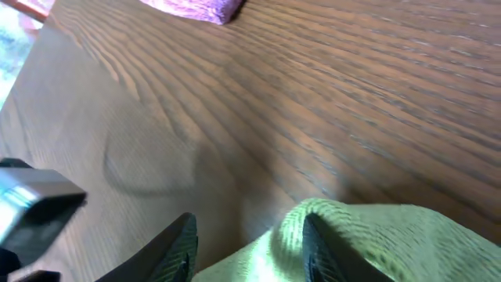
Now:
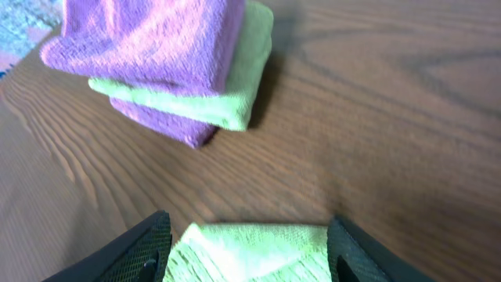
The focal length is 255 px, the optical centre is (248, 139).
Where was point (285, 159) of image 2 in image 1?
[321, 14]
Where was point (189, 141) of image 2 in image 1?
[213, 14]
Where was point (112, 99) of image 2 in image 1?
out of view
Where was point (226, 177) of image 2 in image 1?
[255, 48]
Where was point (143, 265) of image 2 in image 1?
on the gripper
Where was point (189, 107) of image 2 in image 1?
out of view
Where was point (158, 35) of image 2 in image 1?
out of view
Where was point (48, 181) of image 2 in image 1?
[99, 85]
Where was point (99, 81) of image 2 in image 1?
out of view
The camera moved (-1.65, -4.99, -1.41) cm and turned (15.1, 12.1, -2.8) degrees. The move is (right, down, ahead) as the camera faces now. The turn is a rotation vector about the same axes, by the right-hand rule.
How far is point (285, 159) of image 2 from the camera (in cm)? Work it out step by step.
Match in image 1: (321, 14)
Lens distortion: small
Corrected for the turn = (321, 14) rotated by (-15.1, -12.1, 2.8) degrees = (265, 94)
Parallax in y = 94 − 159 = -65 px
Pixels from centre = 94 − 139 = -45 px
Depth = (focal length × move down − pixels from centre × move ahead) / parallax = (255 × (-4.99) − (-45) × (-1.41)) / (-65) = (-1272.45 − 63.45) / (-65) = -1335.9 / (-65) = 20.6 cm
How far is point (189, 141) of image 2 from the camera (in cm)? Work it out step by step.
Match in image 1: (213, 14)
Lens distortion: small
Corrected for the turn = (213, 14) rotated by (-15.1, -12.1, 2.8) degrees = (166, 83)
Parallax in y = 83 − 141 = -58 px
Pixels from centre = 83 − 139 = -56 px
Depth = (focal length × move down − pixels from centre × move ahead) / parallax = (255 × (-4.99) − (-56) × (-1.41)) / (-58) = (-1272.45 − 78.96) / (-58) = -1351.41 / (-58) = 23.3 cm
